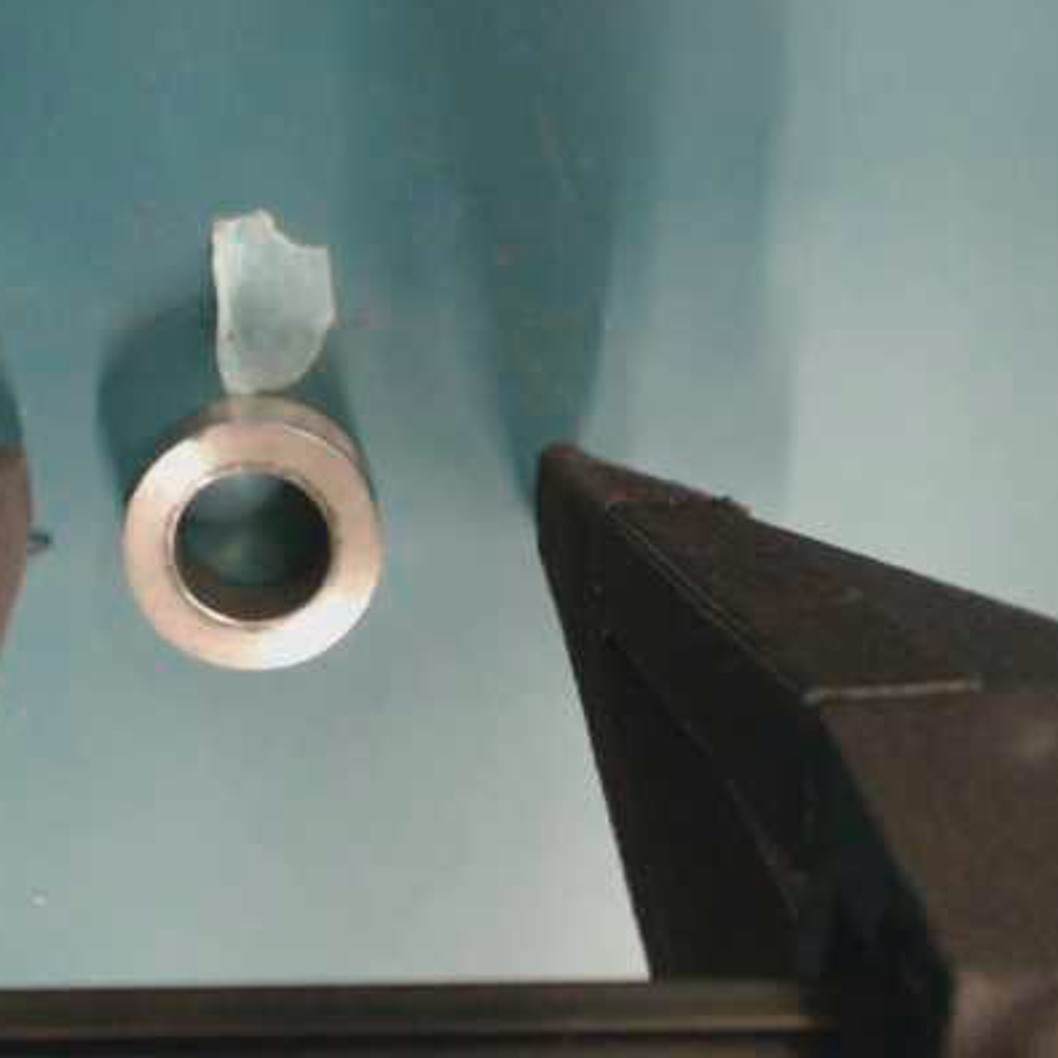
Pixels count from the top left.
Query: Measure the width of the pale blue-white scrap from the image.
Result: 0.5 inches.
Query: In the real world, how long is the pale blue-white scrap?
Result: 0.7 inches.
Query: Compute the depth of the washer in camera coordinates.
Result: 6.8 inches.
